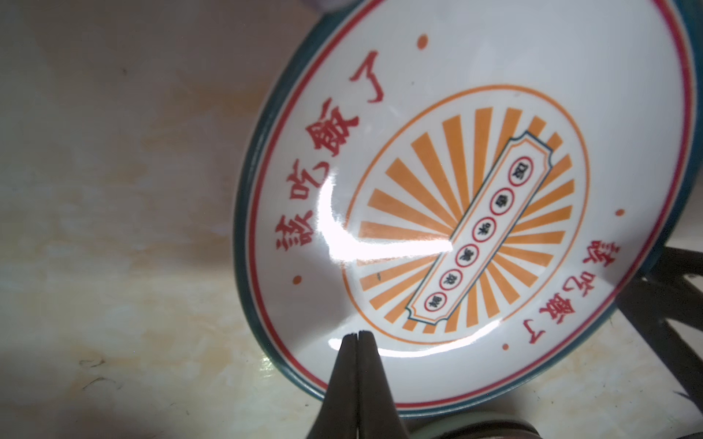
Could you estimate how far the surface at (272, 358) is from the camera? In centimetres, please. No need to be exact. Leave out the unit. 9
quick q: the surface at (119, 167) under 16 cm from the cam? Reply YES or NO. YES
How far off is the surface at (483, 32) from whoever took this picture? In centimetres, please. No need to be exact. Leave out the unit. 7
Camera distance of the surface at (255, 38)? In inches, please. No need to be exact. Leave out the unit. 3
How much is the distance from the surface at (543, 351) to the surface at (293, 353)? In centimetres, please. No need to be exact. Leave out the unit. 13
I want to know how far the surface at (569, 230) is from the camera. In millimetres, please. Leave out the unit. 116
